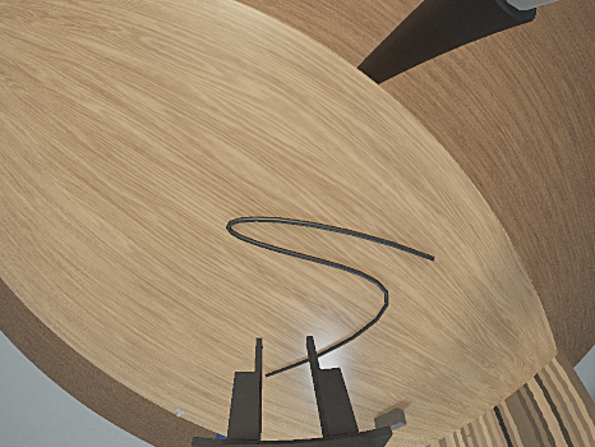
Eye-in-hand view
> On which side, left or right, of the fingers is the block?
Right.
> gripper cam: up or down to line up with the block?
Down.
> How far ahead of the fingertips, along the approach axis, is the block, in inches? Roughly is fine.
3 in.
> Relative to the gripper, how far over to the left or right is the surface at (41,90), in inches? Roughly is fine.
Left 12 in.
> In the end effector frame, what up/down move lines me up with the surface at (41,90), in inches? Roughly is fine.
Up 10 in.
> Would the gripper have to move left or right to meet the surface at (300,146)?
Right.
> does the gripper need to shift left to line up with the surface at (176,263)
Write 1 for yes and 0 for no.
1
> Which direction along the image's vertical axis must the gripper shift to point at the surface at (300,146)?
Up.
